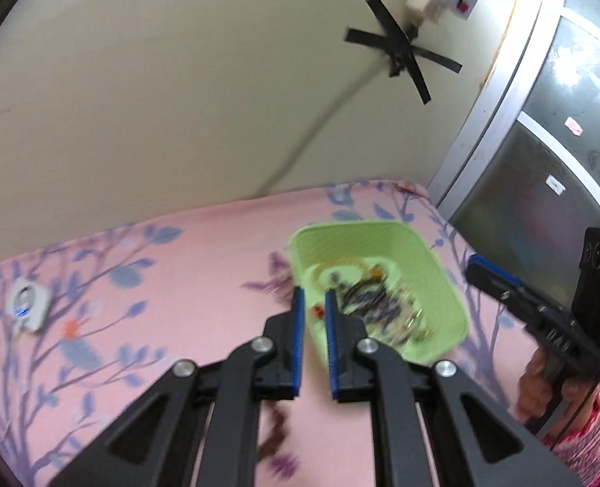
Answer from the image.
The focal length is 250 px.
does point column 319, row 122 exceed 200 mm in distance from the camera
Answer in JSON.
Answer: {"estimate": true}
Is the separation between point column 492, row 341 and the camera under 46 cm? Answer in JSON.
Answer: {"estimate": true}
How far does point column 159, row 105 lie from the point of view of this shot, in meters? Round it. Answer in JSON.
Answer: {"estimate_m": 0.19}
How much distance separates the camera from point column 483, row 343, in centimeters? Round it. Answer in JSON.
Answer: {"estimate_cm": 26}
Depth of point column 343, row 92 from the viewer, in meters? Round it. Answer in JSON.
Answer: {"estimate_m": 0.27}
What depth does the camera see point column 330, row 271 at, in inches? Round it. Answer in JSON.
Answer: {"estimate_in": 12}
